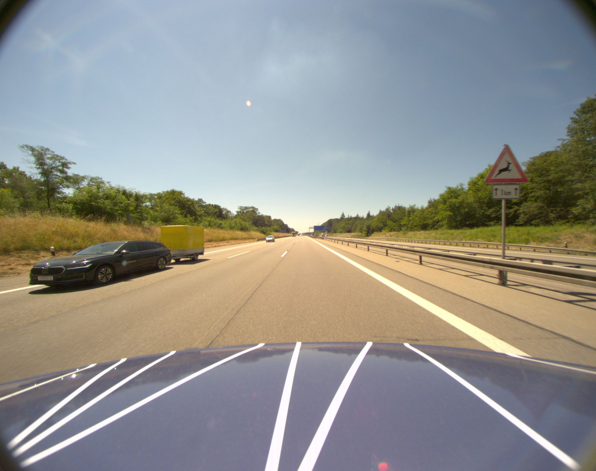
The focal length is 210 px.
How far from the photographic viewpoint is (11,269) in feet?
32.1

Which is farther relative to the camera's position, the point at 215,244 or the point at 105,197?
the point at 215,244

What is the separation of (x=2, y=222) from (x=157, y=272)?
10551 millimetres

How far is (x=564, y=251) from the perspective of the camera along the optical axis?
18.7 m

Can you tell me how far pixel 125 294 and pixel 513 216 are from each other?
5875 cm

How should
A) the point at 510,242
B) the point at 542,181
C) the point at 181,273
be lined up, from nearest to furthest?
the point at 181,273, the point at 510,242, the point at 542,181

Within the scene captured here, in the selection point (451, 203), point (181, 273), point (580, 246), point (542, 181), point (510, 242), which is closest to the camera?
point (181, 273)

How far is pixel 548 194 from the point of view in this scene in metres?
33.7

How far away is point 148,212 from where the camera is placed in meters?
29.5

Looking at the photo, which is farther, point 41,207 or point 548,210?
point 548,210

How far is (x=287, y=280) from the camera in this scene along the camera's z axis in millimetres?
7619

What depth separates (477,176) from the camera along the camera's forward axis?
48803mm

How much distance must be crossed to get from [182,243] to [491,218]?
58.7m

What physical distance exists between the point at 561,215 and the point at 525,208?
4.12 meters

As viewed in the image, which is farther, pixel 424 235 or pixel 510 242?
pixel 424 235

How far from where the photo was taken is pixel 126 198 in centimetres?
2286

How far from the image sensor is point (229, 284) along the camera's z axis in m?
7.23

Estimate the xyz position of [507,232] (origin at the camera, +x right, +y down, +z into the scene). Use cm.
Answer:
(2821, -68, 2840)

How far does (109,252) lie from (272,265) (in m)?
7.09

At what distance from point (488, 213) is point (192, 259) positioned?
5381cm

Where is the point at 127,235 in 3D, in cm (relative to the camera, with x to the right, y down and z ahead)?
(-1514, -18, 1849)

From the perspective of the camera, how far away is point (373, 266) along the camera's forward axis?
1010 centimetres

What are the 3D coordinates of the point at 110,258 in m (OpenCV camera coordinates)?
(-6.81, 0.74, 7.54)
